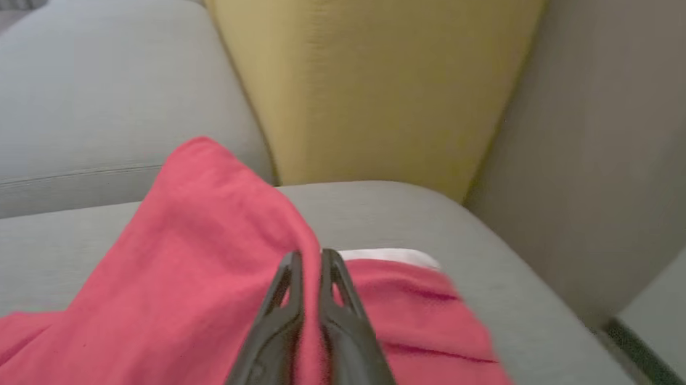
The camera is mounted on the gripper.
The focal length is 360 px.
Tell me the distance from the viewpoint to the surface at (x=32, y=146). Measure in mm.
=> That's 402 millimeters.
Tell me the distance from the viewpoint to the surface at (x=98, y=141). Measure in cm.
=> Close to 42.7 centimeters.
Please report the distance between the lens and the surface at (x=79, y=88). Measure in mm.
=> About 520 millimeters from the camera.
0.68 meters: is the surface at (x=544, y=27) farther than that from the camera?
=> No.
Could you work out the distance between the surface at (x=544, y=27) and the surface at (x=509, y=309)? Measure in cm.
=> Straight line: 36.7 centimeters.
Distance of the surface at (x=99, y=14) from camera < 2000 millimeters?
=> Yes.
